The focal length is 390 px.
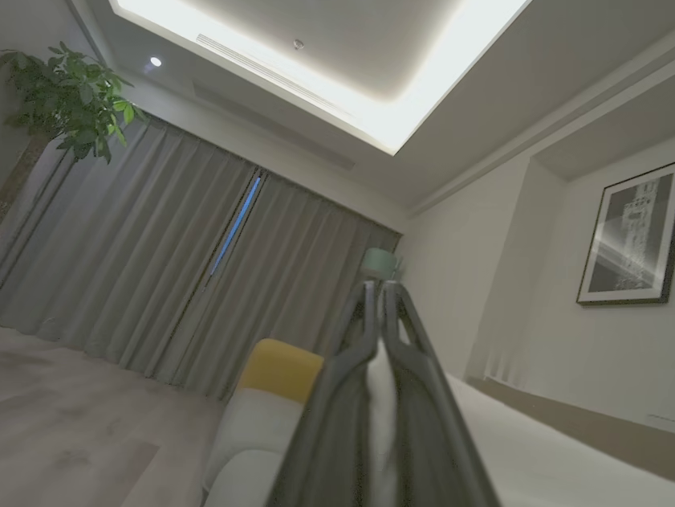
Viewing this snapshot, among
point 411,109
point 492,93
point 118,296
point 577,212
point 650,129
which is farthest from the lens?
point 118,296

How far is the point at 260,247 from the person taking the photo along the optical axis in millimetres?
3704

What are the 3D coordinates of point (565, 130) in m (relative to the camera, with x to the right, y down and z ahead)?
(1.195, -0.649, 1.959)

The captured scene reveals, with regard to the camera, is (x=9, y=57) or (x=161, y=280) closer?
(x=9, y=57)

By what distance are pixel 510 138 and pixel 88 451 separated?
279.9cm

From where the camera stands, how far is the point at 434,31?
2182 mm

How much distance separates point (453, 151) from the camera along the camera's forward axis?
2.857 meters

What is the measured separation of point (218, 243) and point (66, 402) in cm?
177.6

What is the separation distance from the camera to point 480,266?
2183mm

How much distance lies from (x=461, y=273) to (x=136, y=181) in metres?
2.869

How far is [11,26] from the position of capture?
242.1cm

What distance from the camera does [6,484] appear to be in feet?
4.153

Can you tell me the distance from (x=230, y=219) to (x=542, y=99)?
269.6 cm

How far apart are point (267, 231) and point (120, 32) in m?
1.951

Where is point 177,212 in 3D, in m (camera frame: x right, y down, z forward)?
(-1.394, -0.358, 3.586)

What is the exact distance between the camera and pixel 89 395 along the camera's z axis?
2.372 meters

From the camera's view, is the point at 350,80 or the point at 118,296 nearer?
the point at 350,80

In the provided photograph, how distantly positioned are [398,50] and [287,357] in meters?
2.135

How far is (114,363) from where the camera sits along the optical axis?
327.8 cm

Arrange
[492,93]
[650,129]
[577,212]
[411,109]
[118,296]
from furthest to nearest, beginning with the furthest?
[118,296]
[411,109]
[492,93]
[577,212]
[650,129]

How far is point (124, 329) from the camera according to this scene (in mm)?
3334

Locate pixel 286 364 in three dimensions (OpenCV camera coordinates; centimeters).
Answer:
(-34.6, 76.5, 272.7)

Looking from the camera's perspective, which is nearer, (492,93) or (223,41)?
(492,93)
